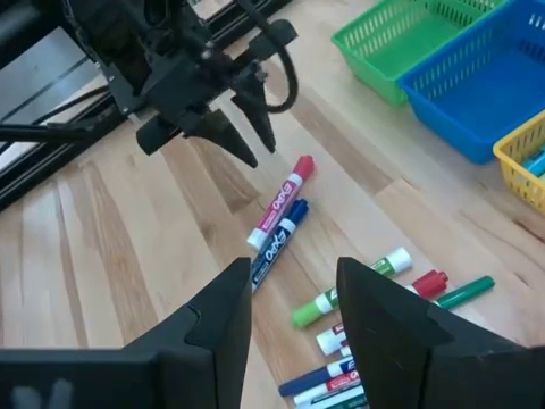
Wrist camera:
<question>Relative to the gripper, how far over to the left or right is the blue bin located at x=538, y=47? (Unit: centimeters)</question>
<answer>right: 27.0</answer>
<question>does the gripper's pointing line pass within 5 cm of the pink marker located at x=286, y=194
Write 1 for yes and 0 for no.</question>
<answer>0</answer>
<question>Where is the blue bin located at x=538, y=47 vertically relative to where my hand is pointing, in the wrist camera image? (Unit: centimeters)</question>
<answer>up: 7.6</answer>
<question>How far away along the pointing direction is the blue bin located at x=538, y=47 from the gripper fingertips? (Unit: centimeters)</question>
<answer>30.6</answer>
<question>how far from the blue dry-erase marker located at x=276, y=242 are the gripper tips right now
(Unit: centimeters)</question>
<answer>26.8</answer>
